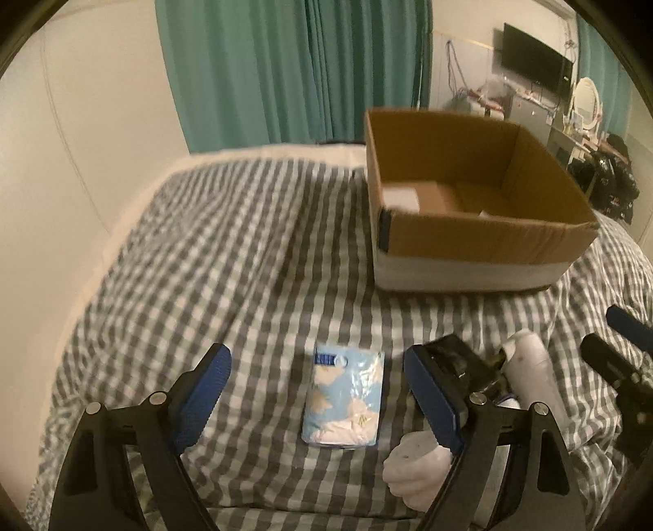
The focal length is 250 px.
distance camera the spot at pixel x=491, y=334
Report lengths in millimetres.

Around 191 millimetres.

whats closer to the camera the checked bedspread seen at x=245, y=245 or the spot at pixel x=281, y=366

The spot at pixel x=281, y=366 is nearer the lens.

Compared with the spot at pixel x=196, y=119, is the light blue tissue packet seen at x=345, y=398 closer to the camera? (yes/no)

yes

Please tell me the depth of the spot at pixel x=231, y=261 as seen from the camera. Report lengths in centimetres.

The spot at pixel x=231, y=261 sits about 24 centimetres away.

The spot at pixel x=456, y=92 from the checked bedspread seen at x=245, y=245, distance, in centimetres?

214 centimetres or so.

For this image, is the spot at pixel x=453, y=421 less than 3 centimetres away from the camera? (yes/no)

no

